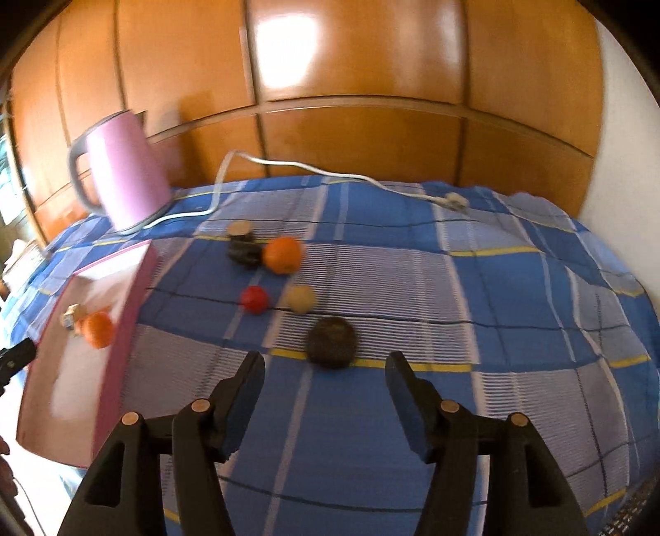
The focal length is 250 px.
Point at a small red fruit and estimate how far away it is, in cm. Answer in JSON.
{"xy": [255, 299], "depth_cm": 22.1}
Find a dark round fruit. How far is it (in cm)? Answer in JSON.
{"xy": [332, 342], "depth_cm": 17.9}
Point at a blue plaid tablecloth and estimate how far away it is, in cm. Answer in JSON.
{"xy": [495, 289], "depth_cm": 23.3}
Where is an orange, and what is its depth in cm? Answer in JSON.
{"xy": [283, 255], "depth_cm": 24.8}
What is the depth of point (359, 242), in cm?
30.1
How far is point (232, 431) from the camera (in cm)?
6.9
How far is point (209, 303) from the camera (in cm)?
24.1
